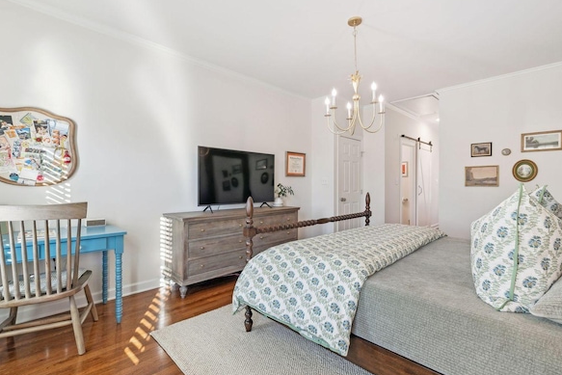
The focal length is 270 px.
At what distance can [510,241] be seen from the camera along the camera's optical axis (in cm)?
113

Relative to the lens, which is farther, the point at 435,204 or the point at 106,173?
the point at 435,204

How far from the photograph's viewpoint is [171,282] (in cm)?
303

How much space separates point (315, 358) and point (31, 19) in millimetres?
3476

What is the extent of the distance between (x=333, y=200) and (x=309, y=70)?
207 centimetres

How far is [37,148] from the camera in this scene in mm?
2312

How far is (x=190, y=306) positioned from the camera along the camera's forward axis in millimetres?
2540

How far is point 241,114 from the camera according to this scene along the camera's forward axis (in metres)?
3.74

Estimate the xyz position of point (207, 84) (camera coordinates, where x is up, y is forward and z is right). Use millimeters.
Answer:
(1278, 3401, -909)

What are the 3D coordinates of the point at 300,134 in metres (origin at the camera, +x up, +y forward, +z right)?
(0.89, 4.60, 0.33)

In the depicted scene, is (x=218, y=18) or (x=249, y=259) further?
(x=218, y=18)

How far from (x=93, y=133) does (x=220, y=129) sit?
1.38 metres

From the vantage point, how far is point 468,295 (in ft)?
3.98

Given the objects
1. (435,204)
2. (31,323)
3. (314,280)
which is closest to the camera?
(314,280)

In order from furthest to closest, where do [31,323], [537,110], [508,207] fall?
[537,110] > [31,323] > [508,207]

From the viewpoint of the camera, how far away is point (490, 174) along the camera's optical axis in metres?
3.85

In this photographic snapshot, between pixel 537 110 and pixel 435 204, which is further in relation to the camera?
pixel 435 204

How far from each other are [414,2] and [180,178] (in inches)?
111

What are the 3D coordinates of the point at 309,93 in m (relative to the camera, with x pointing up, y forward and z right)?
(1.54, 4.49, 0.48)

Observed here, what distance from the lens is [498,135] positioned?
379 cm

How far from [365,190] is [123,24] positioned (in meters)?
4.48

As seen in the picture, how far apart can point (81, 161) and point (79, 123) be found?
0.35 m

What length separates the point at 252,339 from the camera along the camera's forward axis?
1954 mm
